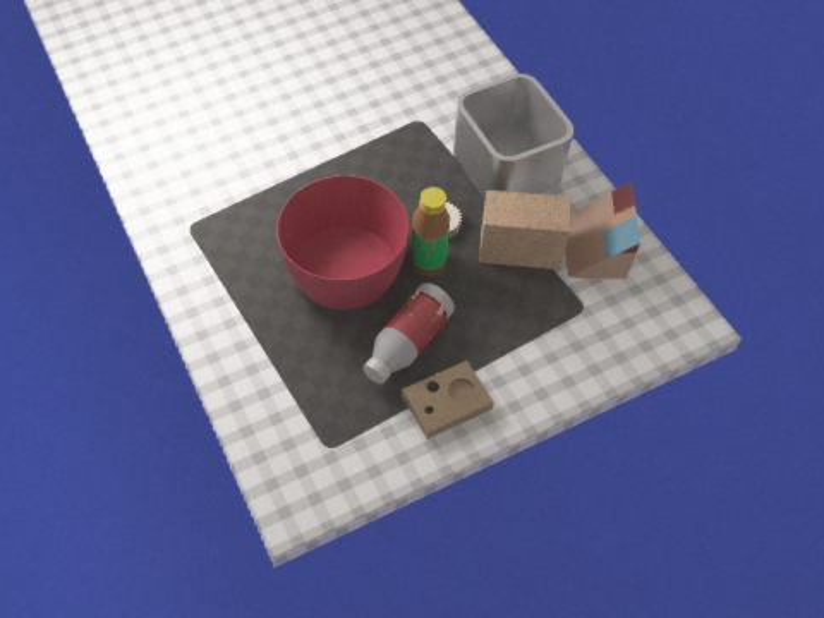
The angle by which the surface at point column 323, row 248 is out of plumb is 90°.
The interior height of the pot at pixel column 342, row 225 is 8 centimetres.
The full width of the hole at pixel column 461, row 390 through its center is 3 centimetres.
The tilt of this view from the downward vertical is 33°.
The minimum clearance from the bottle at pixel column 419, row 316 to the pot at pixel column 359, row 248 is 3 centimetres.
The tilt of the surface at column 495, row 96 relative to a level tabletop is 90°.
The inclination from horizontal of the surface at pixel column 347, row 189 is 85°.
